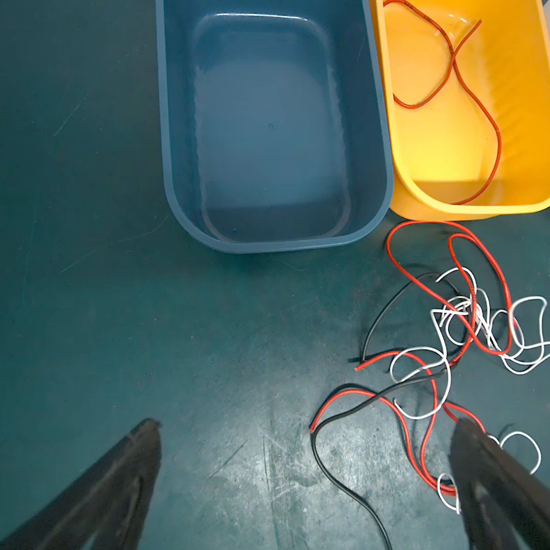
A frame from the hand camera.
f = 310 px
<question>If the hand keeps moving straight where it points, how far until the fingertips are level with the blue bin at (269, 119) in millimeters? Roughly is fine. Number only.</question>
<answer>255</answer>
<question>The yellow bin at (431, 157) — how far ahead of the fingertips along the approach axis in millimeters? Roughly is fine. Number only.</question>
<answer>264</answer>
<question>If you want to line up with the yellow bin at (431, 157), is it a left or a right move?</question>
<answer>right</answer>
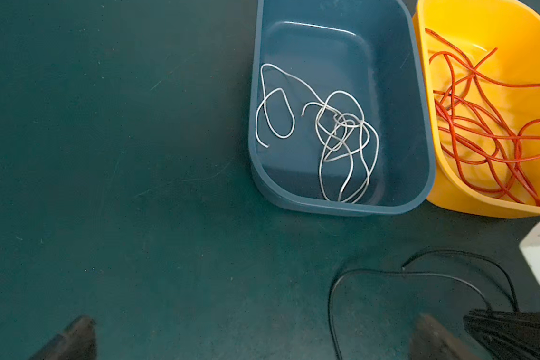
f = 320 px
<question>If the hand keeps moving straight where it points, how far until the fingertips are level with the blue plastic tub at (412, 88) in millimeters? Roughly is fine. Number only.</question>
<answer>242</answer>
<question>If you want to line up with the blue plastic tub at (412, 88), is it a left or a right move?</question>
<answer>right</answer>
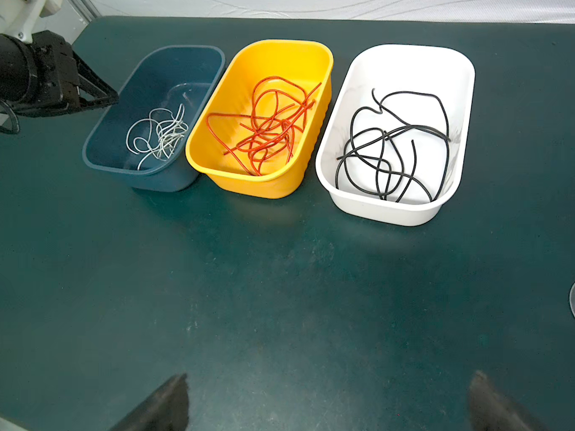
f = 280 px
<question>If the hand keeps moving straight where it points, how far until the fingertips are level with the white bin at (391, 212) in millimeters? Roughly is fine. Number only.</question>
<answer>230</answer>
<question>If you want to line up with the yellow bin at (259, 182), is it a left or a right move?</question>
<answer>left</answer>
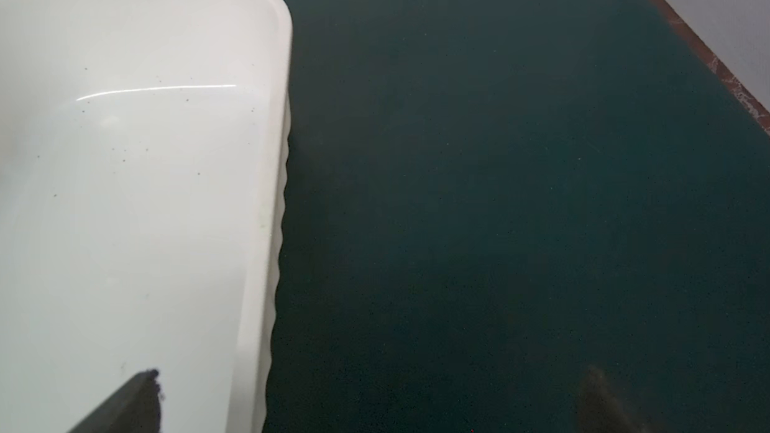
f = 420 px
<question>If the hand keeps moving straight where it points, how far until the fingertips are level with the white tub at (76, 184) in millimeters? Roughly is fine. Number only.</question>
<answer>121</answer>
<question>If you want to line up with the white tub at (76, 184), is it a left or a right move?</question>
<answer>left</answer>
